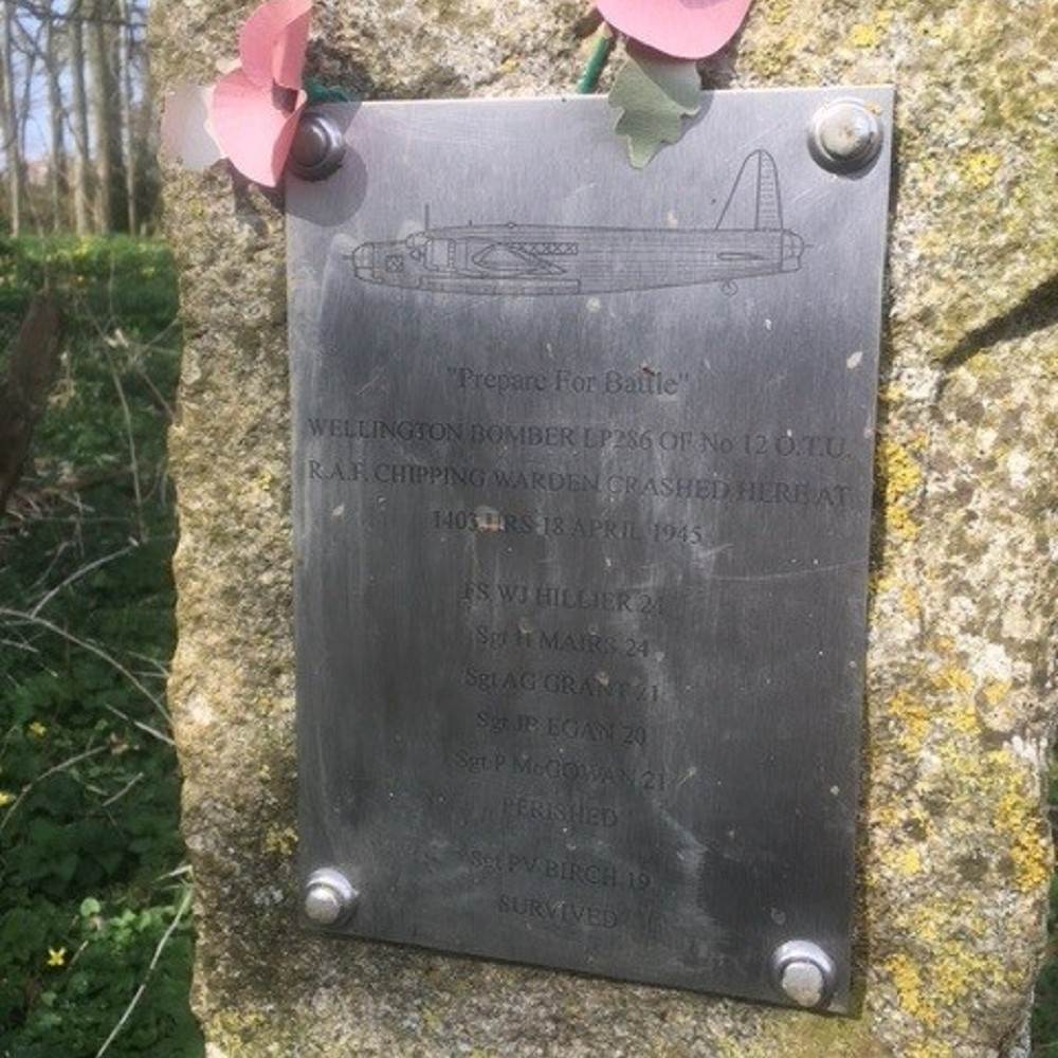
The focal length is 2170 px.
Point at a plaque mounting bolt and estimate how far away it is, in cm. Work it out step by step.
Position in the image: (844, 135)
Edges: (814, 158), (876, 114)
Span in the image = sqrt((876 - 814)**2 + (158 - 114)**2) = 76 px
True span ~ 2.4 cm
Depth = focal length * true span / span in the image = 2170 * 2.4 / 76 = 68.5 cm
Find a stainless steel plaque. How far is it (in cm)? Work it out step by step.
Position in the image: (591, 532)
Edges: (585, 101), (591, 970)
Span in the image = sqrt((591 - 585)**2 + (970 - 101)**2) = 869 px
True span ~ 29.1 cm
Depth = focal length * true span / span in the image = 2170 * 29.1 / 869 = 72.7 cm
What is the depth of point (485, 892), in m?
0.758
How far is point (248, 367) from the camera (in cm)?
76.4
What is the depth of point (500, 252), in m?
0.720
